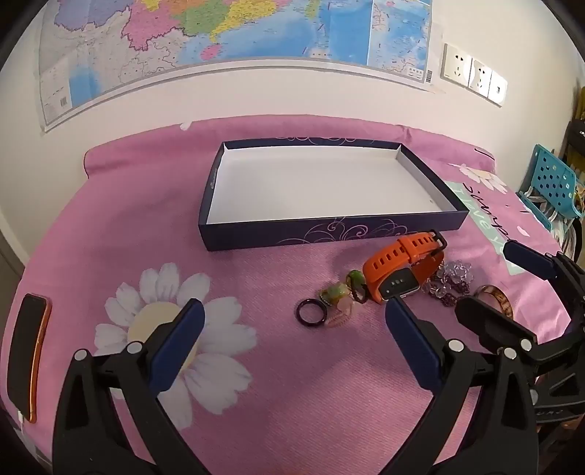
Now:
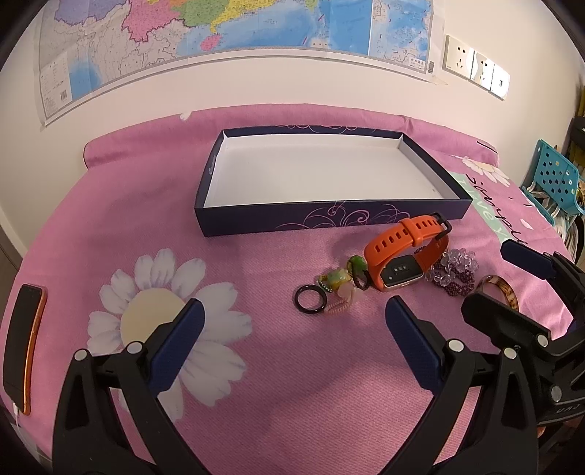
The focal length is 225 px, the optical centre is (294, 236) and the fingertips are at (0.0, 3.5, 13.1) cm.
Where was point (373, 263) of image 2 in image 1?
[371, 280]
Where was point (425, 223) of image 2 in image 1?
[421, 240]
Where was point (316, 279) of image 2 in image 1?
[316, 293]
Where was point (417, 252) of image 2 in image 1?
[414, 265]
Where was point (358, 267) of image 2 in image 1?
[357, 281]
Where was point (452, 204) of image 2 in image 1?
[449, 216]
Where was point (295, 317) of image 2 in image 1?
[297, 330]
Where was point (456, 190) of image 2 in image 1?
[453, 202]
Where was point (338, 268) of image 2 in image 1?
[337, 283]
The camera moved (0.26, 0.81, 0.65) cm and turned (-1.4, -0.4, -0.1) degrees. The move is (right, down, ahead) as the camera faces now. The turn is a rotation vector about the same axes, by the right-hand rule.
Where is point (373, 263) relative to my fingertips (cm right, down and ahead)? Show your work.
Match in image 1: (371, 280)
Lens distortion: too large to triangulate
Depth ≈ 13.2 cm
Right of the camera ≈ 4.9 cm
Down from the camera ≈ 1.7 cm
Offset = (right, down, depth) - fingertips = (4.9, 1.7, 13.2) - (0.0, 3.5, 13.1) = (4.9, -1.8, 0.1) cm
Is that point where the fingertips would close? maybe
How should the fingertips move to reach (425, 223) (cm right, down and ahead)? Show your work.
Match in image 1: (421, 240)
Lens distortion: too large to triangulate
Depth ≈ 12.6 cm
Right of the camera ≈ 8.3 cm
Down from the camera ≈ -0.8 cm
Offset = (right, down, depth) - fingertips = (8.3, -0.8, 12.6) - (0.0, 3.5, 13.1) = (8.3, -4.3, -0.5) cm
Is that point where the fingertips would close? no
